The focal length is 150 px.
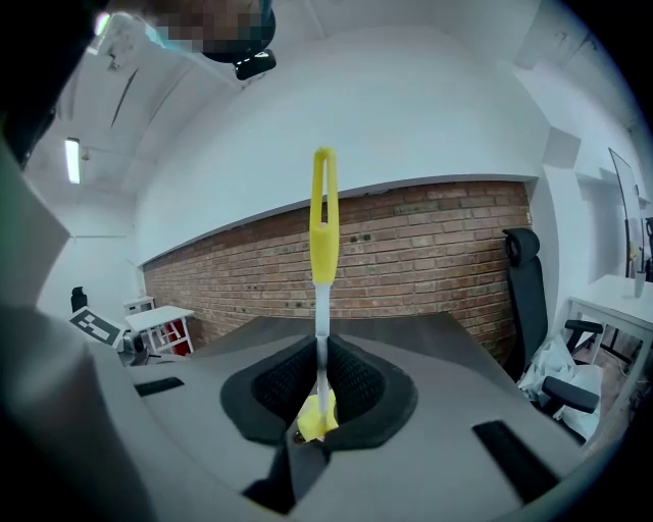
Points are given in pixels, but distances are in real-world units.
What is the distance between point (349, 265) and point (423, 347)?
0.514 m

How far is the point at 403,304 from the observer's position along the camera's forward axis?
74.0cm

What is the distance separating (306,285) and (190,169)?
1573mm

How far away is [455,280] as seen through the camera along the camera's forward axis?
0.653m

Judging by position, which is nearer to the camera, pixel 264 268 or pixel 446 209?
pixel 446 209

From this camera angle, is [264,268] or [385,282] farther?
[264,268]

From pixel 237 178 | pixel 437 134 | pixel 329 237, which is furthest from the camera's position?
pixel 237 178

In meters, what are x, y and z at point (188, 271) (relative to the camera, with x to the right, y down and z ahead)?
(-1.473, 0.171, 1.352)

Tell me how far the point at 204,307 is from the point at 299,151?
5.270 ft

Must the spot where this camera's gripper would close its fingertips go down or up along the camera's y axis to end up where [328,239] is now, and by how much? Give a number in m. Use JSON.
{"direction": "up", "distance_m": 0.064}

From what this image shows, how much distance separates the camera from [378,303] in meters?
0.781

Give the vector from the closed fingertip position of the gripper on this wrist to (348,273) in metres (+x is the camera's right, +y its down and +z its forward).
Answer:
(0.135, 0.043, 0.720)

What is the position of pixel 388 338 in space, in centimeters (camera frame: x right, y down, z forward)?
(26.1, 34.2, 56.6)

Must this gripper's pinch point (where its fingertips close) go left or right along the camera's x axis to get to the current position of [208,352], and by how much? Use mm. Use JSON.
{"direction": "left", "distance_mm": 519}

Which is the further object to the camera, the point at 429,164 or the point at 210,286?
the point at 210,286

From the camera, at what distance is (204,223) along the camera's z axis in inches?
39.71

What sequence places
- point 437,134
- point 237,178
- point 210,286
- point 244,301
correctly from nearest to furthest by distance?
1. point 437,134
2. point 237,178
3. point 244,301
4. point 210,286

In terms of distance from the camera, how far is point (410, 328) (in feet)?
1.965

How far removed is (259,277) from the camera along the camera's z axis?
101.9 centimetres

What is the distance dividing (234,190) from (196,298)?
1229 millimetres

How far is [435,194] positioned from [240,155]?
1.221 m

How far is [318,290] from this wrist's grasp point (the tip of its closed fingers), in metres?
0.029

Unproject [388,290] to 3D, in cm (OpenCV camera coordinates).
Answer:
(33.1, 17.8, 76.4)

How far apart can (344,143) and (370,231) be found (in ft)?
1.546

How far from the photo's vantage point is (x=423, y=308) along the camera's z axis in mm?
706

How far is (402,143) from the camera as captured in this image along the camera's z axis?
58.3cm

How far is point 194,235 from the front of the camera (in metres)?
1.064
